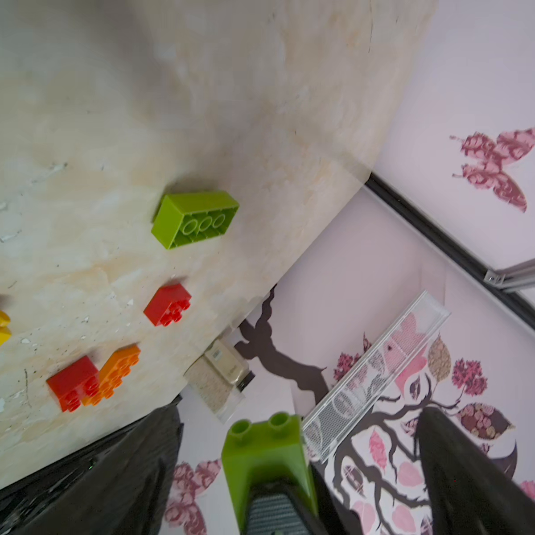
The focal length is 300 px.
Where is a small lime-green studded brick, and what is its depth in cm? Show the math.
Pixel: (195, 216)
Endpoints: (153, 226), (237, 203)
Size in the image = √((237 − 153)² + (226 − 203)²) = 87 px
Real size ≈ 6.9 cm
Depth = focal length × real size / size in the image = 300 × 6.9 / 87 = 23.8 cm
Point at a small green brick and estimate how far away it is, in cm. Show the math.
Pixel: (264, 446)
Endpoints: (226, 479), (306, 462)
Size in the image = √((306 − 226)² + (479 − 462)²) = 82 px
Real size ≈ 3.1 cm
Depth = focal length × real size / size in the image = 300 × 3.1 / 82 = 11.3 cm
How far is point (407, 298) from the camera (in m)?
0.79
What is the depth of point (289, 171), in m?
0.35
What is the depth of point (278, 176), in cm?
33.2
